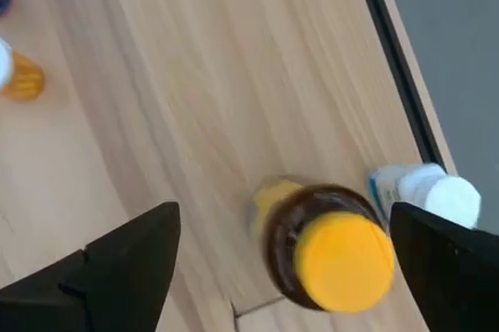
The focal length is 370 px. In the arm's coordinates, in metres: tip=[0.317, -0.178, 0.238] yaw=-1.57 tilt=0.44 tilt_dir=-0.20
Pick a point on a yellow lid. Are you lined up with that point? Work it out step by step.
Yellow lid: pixel (332, 252)
Going straight down, the gripper lands at: (246, 190)
Error right in the image ~ 0.031 m
Error up in the image ~ -0.024 m
Image right, in the arm's axes = (cos(yaw), sin(yaw)) = (cos(-1.57), sin(-1.57)) = (0.001, -1.000)
Image up, in the arm's axes = (-sin(yaw), cos(yaw)) = (1.000, 0.001)
Move = error right * image right + error up * image up = 0.031 * (0.001, -1.000) + (-0.024) * (1.000, 0.001) = (-0.024, -0.031) m
Goal = tip + move = (0.317, -0.178) + (-0.024, -0.031) = (0.293, -0.209) m
Length of the move = sqrt((-0.024)**2 + (-0.031)**2) = 0.039 m
Lined up (within 0.02 m)? 0.039 >= 0.02, so no
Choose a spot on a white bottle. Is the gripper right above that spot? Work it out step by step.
White bottle: pixel (429, 196)
Going straight down, the gripper lands at: (246, 190)
Error right in the image ~ 0.113 m
Error up in the image ~ -0.001 m
Image right, in the arm's axes = (cos(yaw), sin(yaw)) = (cos(-1.57), sin(-1.57)) = (0.001, -1.000)
Image up, in the arm's axes = (-sin(yaw), cos(yaw)) = (1.000, 0.001)
Move = error right * image right + error up * image up = 0.113 * (0.001, -1.000) + (-0.001) * (1.000, 0.001) = (-0.001, -0.113) m
Goal = tip + move = (0.317, -0.178) + (-0.001, -0.113) = (0.316, -0.291) m
Length of the move = sqrt((-0.001)**2 + (-0.113)**2) = 0.113 m
Lined up (within 0.02 m)? 0.113 >= 0.02, so no
